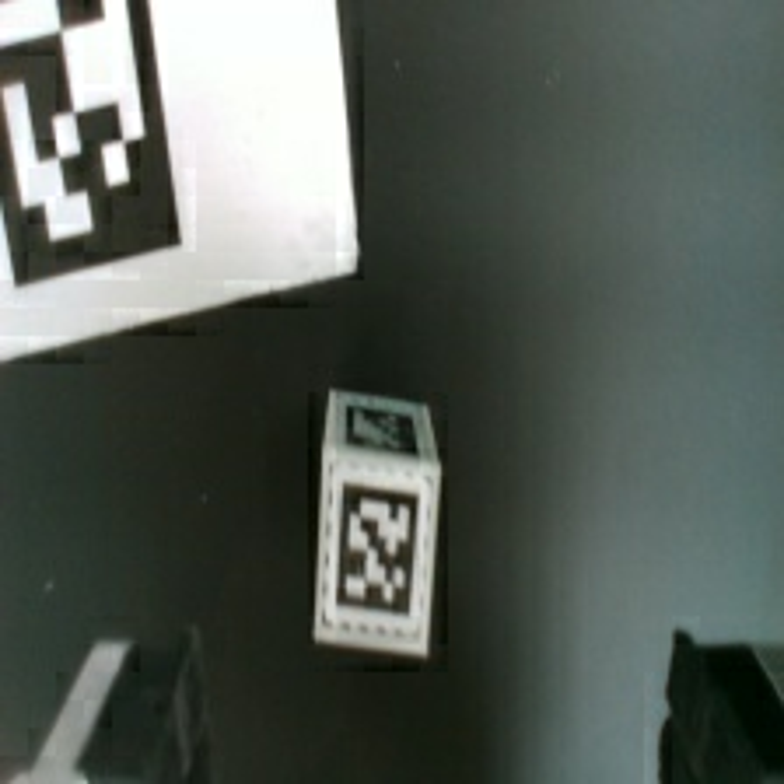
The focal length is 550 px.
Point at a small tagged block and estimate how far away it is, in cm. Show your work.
Pixel: (379, 460)
Edge pixels: (319, 521), (434, 527)
Size in the image = sqrt((434 - 319)**2 + (527 - 521)**2) = 115 px
Physical size ~ 3.0 cm
Depth = focal length * physical size / size in the image = 550 * 3.0 / 115 = 14.3 cm
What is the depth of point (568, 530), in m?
0.179
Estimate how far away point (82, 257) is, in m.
0.157
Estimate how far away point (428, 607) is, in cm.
14.7
